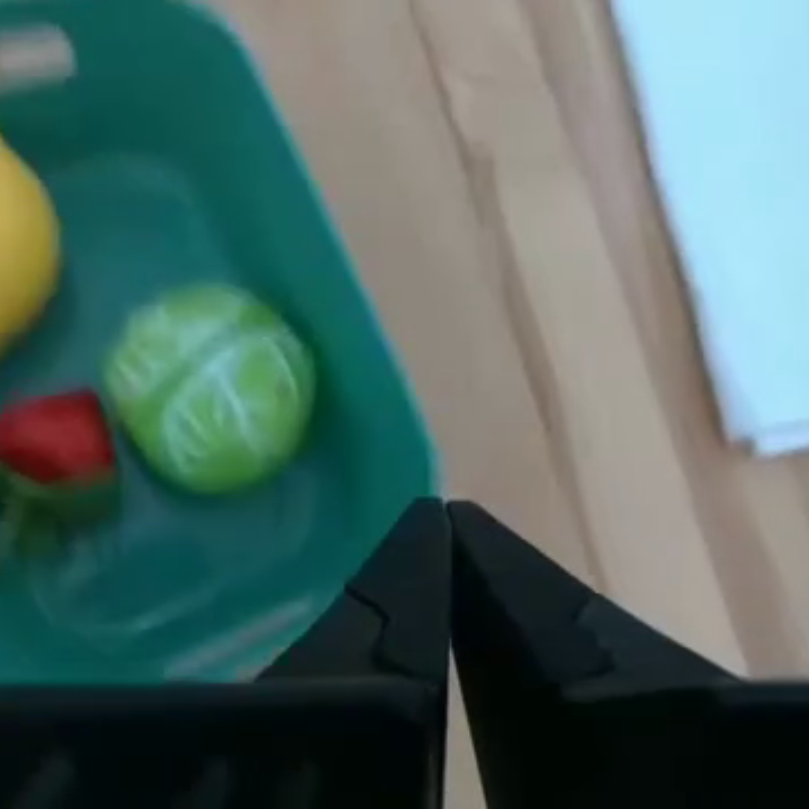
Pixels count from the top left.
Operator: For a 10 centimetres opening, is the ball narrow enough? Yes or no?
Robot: yes
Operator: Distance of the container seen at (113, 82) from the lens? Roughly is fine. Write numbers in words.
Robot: nineteen centimetres
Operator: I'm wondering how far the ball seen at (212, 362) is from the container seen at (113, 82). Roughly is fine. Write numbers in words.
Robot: eight centimetres
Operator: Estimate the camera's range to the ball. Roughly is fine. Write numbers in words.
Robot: seventeen centimetres
